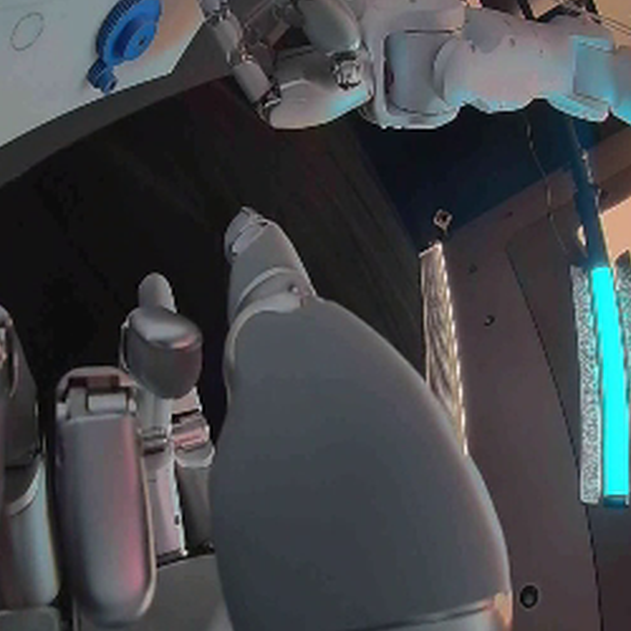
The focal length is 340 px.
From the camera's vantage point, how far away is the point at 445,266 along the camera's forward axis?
3.120 metres

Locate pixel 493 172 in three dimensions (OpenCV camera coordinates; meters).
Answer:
(1.707, -1.079, 2.964)

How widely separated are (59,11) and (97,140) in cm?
23.9

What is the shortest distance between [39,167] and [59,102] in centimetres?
10.3

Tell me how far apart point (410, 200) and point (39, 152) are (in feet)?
10.462

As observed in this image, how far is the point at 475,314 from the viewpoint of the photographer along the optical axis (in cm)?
259.4

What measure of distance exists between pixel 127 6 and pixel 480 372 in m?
2.505

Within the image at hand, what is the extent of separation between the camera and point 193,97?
566mm

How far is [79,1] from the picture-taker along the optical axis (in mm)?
151

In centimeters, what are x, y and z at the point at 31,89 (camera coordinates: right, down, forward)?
(-19.5, -14.0, 16.9)

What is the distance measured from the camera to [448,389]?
2350 millimetres

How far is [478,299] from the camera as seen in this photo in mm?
2664

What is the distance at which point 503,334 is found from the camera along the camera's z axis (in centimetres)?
233.7

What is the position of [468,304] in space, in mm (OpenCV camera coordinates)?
(1261, -88, 2700)

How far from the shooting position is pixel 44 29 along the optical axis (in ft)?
0.461

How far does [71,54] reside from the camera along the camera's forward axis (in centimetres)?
18.4
